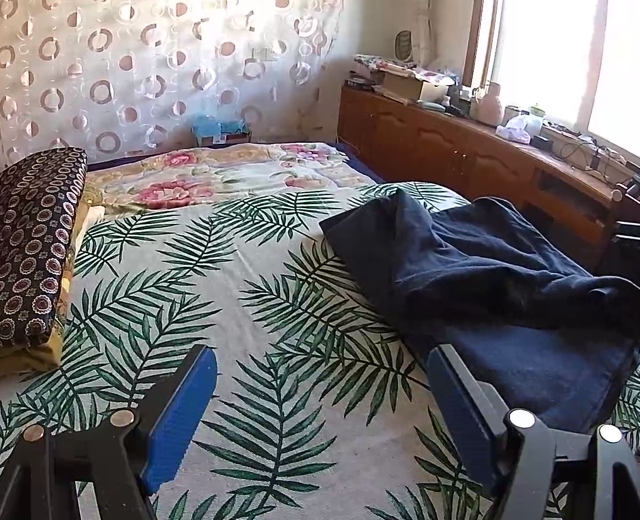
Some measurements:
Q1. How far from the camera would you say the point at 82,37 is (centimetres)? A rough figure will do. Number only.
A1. 118

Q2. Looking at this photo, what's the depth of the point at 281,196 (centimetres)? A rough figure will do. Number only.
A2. 43

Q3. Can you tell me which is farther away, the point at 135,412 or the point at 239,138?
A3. point at 239,138

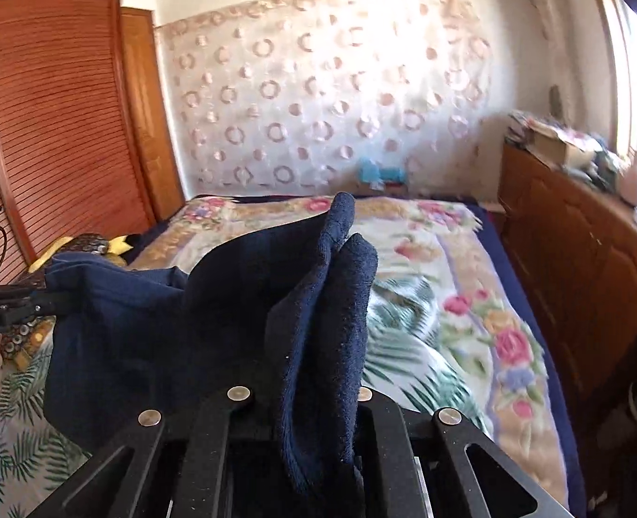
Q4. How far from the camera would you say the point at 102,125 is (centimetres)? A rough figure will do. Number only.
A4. 88

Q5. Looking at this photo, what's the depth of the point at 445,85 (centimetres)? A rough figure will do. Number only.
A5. 145

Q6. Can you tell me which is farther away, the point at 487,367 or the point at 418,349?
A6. point at 487,367

